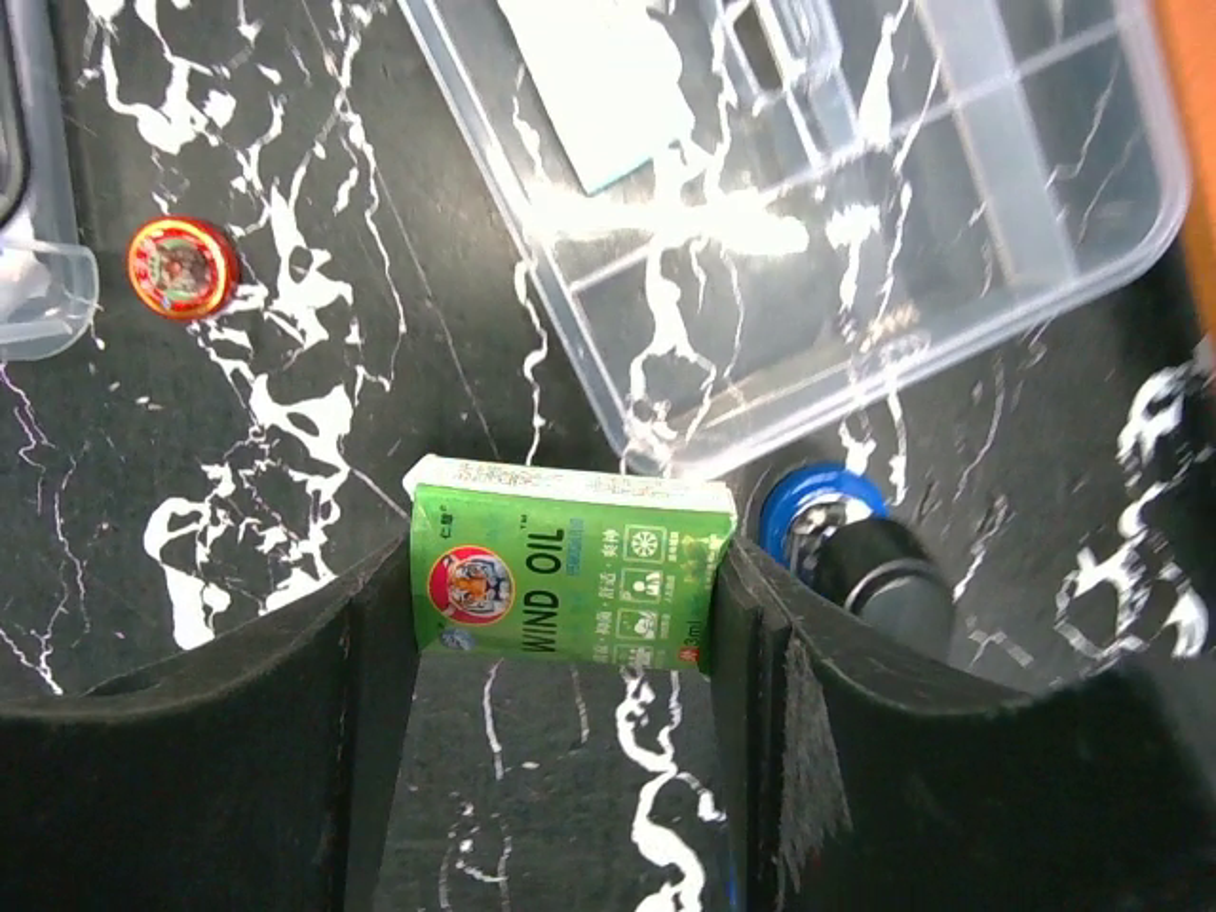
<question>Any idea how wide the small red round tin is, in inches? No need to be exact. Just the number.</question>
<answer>1</answer>
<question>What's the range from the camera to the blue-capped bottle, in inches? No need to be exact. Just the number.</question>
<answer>8</answer>
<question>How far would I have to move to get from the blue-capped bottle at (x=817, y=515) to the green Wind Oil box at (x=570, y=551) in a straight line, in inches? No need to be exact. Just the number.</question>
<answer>4</answer>
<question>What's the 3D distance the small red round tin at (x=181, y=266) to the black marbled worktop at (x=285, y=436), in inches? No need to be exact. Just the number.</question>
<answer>2</answer>
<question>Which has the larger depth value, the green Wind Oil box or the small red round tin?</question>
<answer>small red round tin</answer>
